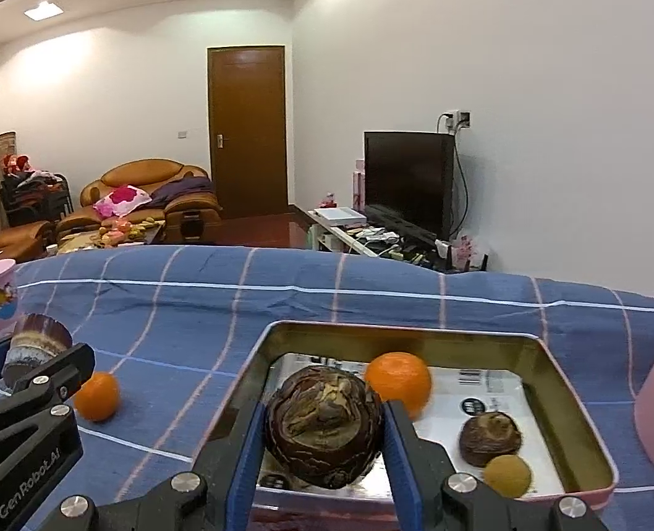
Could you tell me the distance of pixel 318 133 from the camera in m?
3.447

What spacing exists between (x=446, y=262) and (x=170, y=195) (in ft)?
9.162

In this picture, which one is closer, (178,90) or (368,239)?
(368,239)

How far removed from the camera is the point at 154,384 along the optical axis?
26.6 cm

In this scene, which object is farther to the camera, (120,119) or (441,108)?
(120,119)

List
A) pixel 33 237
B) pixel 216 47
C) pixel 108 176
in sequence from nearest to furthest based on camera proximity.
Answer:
1. pixel 33 237
2. pixel 108 176
3. pixel 216 47

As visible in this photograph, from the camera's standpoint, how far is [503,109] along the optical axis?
128.3 cm

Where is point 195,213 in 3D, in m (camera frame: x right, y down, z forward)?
(-1.146, -0.473, 3.175)

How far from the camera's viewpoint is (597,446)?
0.458ft

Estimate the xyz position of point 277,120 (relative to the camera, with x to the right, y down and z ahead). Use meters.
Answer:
(-0.568, -1.708, 4.216)

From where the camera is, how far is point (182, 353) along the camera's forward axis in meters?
0.307

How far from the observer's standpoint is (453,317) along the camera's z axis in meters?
0.295

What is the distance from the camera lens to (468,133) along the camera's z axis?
1.510 meters

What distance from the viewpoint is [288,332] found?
0.898ft

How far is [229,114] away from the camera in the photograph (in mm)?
4012

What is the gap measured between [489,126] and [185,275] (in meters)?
1.422

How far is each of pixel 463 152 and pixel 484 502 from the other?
1.700m

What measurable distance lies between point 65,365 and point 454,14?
1911mm

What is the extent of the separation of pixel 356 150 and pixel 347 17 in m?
1.125

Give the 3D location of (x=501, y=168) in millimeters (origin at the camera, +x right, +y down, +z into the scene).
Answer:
(678, -396, 1352)

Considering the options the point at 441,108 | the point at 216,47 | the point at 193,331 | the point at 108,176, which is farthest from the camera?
the point at 216,47

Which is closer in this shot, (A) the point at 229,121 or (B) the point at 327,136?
(B) the point at 327,136

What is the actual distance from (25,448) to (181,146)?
4.377 m
